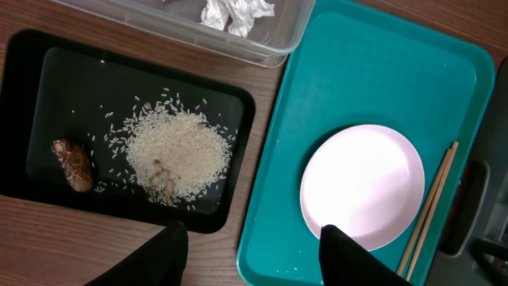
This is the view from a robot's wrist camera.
In this picture, how far from the camera is the plate at (362,187)?
A: 0.22 meters
B: 0.38 meters
C: 0.65 meters
B
Is the teal tray at (382,71) still farther away than 0.22 meters along the line the tool tip is pointing?
A: Yes
B: No
A
how far to the black tray at (66,76) from the fingertips
A: 0.20 meters
B: 0.54 meters
C: 0.33 meters
D: 0.88 meters
C
how much to nudge the hand left or right for the plate at (362,187)
A: left 0.16 meters
B: right 0.16 meters
B
Does the teal tray at (382,71) sit on the left-hand side of the gripper in this picture?
A: No
B: Yes
A
